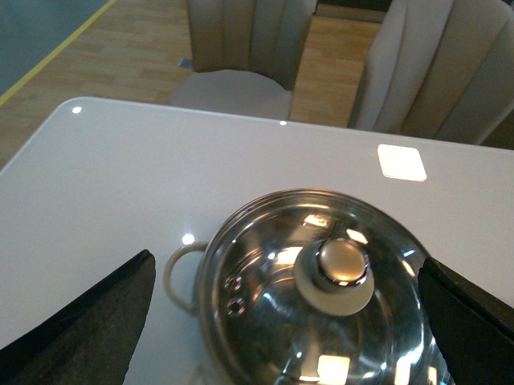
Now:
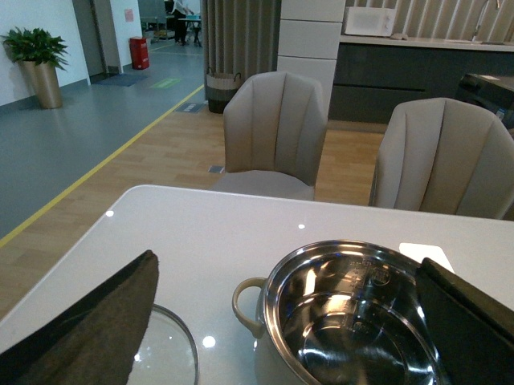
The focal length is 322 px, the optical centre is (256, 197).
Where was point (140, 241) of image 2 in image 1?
[75, 173]
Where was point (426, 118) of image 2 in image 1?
[430, 11]
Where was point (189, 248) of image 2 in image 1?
[134, 182]
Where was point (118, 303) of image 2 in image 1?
on the gripper
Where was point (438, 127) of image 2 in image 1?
[441, 25]
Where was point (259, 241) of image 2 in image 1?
[216, 172]
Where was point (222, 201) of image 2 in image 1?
[176, 120]
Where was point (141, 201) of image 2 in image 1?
[77, 120]
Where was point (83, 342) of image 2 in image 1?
on the gripper
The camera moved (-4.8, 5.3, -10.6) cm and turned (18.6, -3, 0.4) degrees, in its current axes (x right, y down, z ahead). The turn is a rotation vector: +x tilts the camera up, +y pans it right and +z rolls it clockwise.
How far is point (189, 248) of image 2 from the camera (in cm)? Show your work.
Same point in image 1: (134, 182)
Lens distortion: small
Without the rotation = (134, 182) rotated by (-18.6, 3, -0.4) degrees = (149, 289)
Disparity in y = 289 - 248 = 41 px
Pixels from centre = 289 - 197 = 92 px
Depth = (focal length * move down - pixels from centre * move ahead) / disparity = (322 * 5.3 - 92 * (-10.6)) / 41 = (1706.6 - (-975.2)) / 41 = 2681.8 / 41 = 65.4 cm
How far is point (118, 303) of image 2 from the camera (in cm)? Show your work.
Same point in image 1: it moves with the camera, so can't triangulate
Depth ~ 7.5 cm
